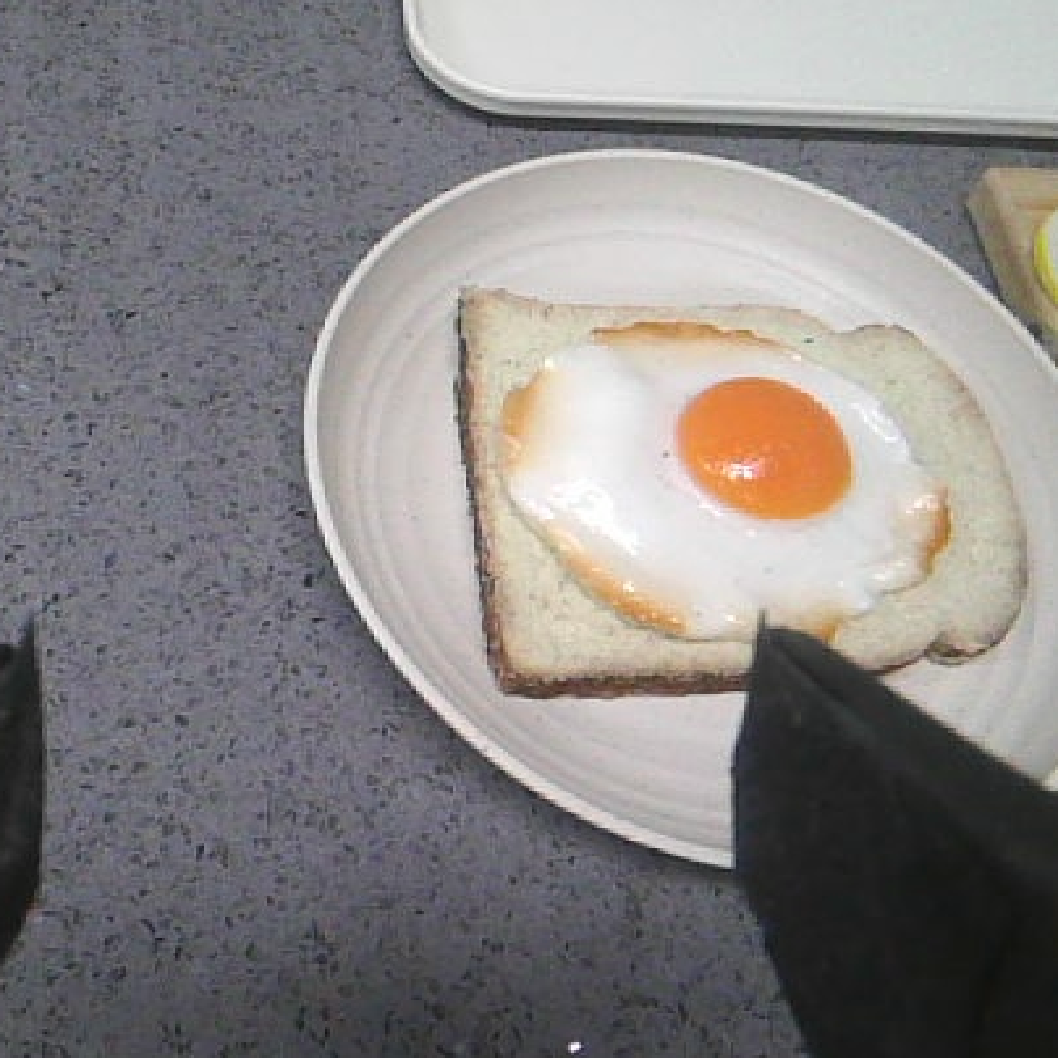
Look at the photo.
Hey, how wide's the sandwich? Report lengths in metres. Roughly is fine.
Answer:
0.13
What's the straight distance from the plate seen at x=409, y=477 over to the sandwich seen at x=734, y=493? Report lengths in metres. Roughly is fine.
Answer:
0.08
